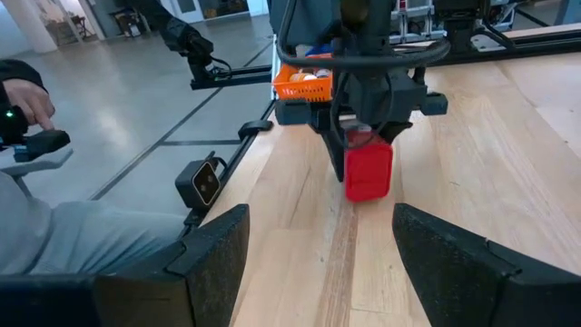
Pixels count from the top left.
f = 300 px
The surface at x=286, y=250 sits 298 millimetres from the camera.
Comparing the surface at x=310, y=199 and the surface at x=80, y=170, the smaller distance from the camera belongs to the surface at x=310, y=199.
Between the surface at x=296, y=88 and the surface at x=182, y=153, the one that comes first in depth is the surface at x=296, y=88.
